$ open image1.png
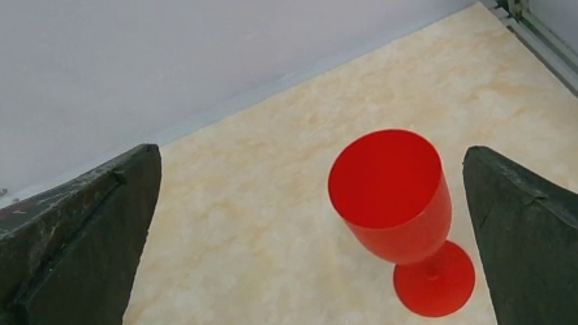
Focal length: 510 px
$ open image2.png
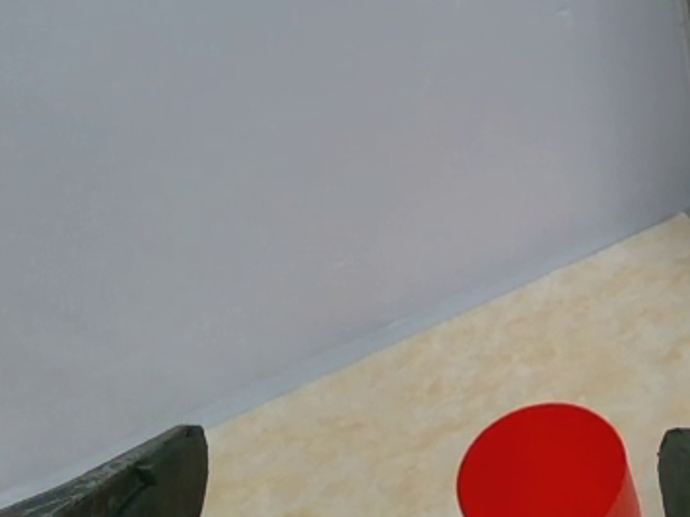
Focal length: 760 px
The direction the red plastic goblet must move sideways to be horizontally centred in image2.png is left.
